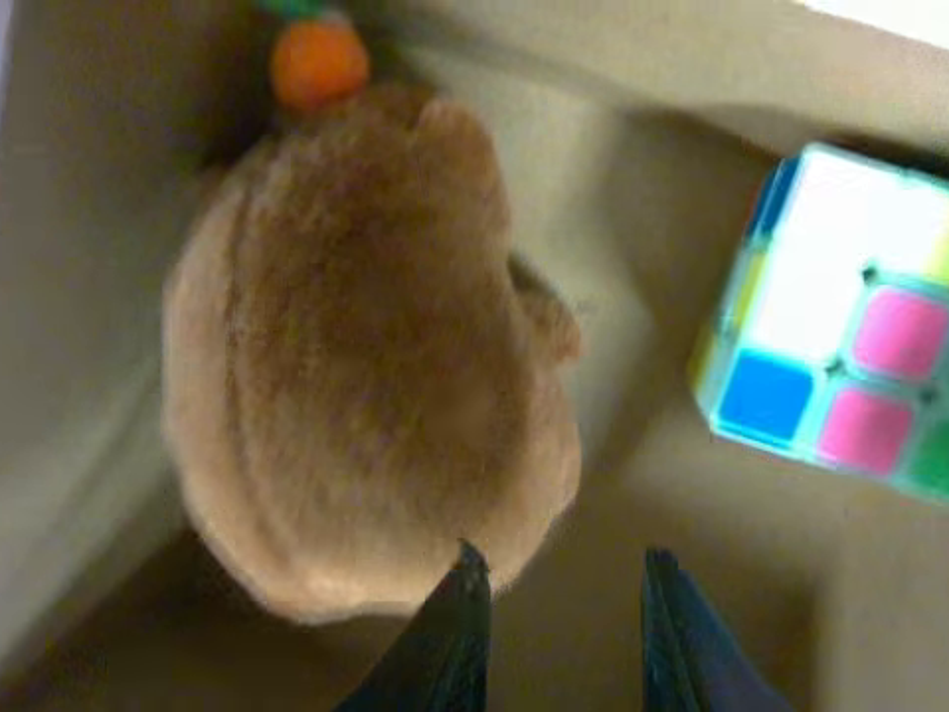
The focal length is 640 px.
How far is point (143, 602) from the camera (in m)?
0.18
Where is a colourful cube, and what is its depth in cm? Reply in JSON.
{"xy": [882, 339], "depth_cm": 12.2}
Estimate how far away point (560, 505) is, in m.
0.14
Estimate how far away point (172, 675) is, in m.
0.17
